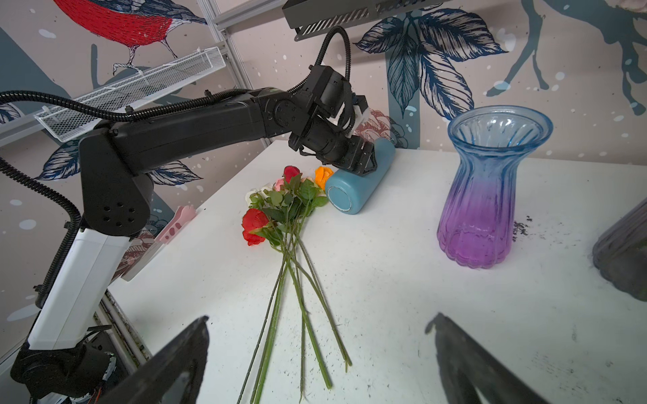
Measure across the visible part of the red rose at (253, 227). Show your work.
Actual span ≈ 8.4 cm
Opposite edges: (250, 245), (257, 209)
Span in pixels = √((257 - 250)² + (245 - 209)²) = 37 px
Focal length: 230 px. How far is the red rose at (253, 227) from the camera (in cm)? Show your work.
Depth = focal length · actual span / span in pixels = 230 · 8.4 / 37 = 52.2 cm
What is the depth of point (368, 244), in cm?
46.8
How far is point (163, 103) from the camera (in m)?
0.69
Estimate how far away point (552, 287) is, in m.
0.33
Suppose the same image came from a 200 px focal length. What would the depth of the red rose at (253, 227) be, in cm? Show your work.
Depth = focal length · actual span / span in pixels = 200 · 8.4 / 37 = 45.4 cm
